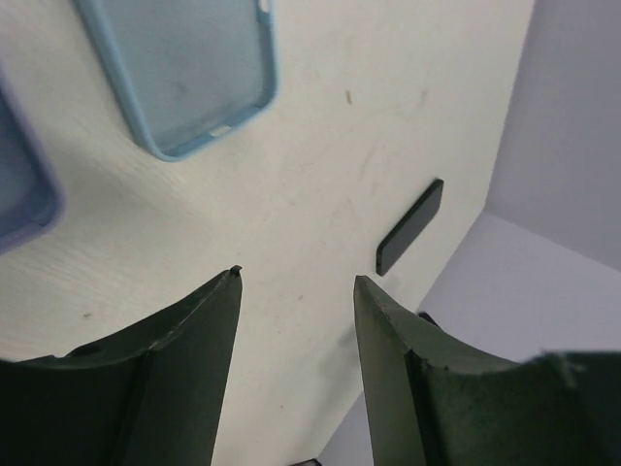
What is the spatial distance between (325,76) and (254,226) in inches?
4.14

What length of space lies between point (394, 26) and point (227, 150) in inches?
6.29

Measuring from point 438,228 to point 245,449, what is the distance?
0.46 meters

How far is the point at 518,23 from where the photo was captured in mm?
473

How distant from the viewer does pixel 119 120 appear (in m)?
0.15

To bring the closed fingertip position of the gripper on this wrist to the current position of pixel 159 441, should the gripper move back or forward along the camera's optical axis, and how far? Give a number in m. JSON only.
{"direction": "back", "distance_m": 0.075}

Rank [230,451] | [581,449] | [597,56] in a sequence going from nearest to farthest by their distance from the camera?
1. [581,449]
2. [230,451]
3. [597,56]

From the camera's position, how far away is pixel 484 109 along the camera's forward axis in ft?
1.76

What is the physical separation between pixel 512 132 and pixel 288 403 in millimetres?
618

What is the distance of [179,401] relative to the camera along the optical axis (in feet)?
0.28

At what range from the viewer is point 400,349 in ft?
0.25

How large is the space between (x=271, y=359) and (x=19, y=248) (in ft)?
0.89

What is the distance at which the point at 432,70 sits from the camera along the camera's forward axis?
348mm

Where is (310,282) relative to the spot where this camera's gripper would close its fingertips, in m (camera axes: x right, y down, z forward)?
(0.007, 0.026, 0.215)

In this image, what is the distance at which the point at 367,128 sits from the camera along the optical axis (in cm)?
30.8

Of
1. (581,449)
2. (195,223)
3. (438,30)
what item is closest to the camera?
(581,449)

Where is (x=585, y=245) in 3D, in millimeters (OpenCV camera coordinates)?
(616, 17, 838)

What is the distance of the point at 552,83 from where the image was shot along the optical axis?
574mm

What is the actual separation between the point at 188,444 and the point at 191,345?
0.077 ft

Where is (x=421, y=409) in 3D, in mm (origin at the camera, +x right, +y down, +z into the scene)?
(18, 27, 60)

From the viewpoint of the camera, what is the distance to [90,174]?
0.15 metres

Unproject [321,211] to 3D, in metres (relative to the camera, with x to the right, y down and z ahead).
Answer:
(0.011, -0.021, 0.313)

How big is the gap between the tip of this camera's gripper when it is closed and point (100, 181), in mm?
91

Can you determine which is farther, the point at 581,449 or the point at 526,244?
the point at 526,244

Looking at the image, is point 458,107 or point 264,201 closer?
point 264,201

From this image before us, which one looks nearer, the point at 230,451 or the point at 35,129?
the point at 35,129

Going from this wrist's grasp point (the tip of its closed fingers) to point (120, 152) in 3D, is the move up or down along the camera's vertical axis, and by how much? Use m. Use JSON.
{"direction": "up", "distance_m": 0.052}
